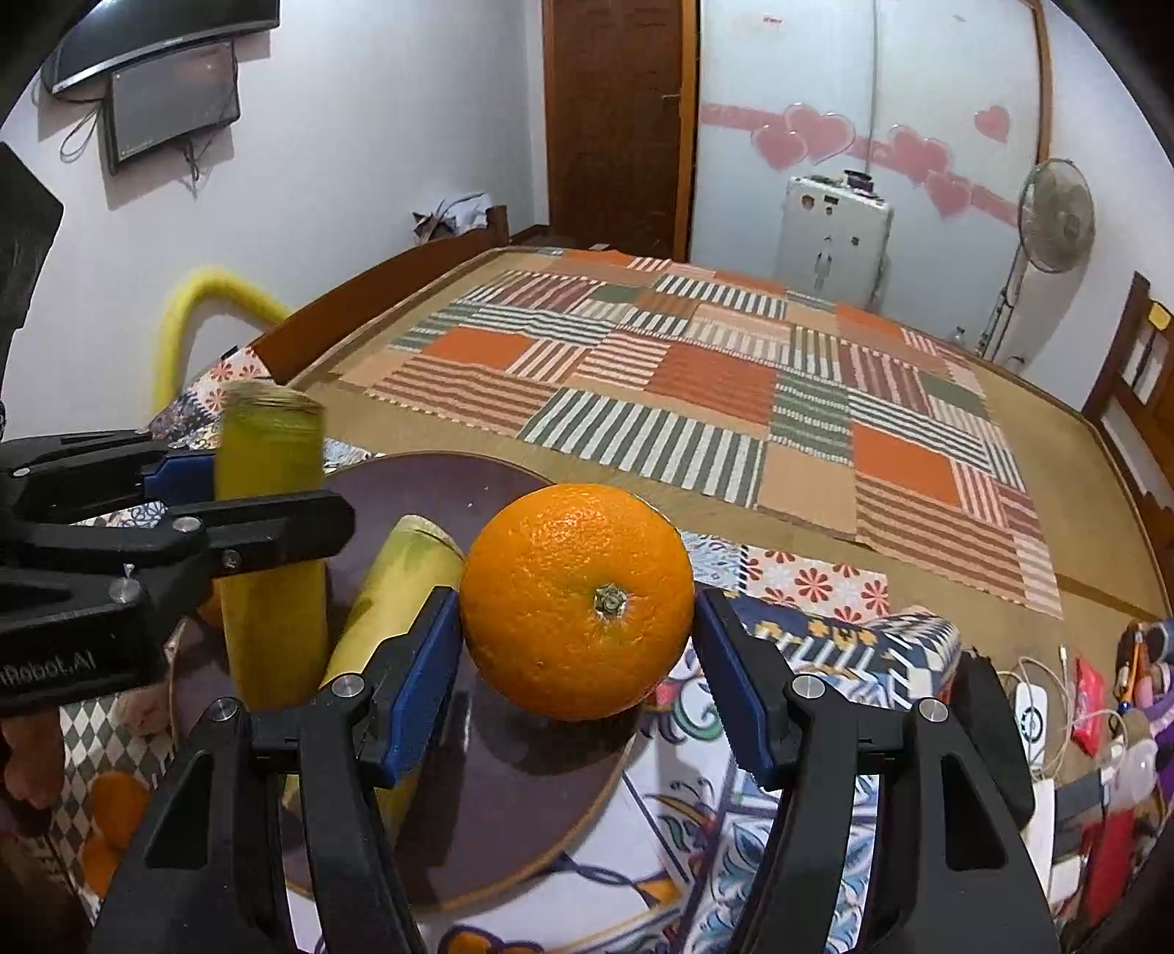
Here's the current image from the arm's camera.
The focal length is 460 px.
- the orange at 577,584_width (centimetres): 5.7
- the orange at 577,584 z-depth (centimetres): 9.8
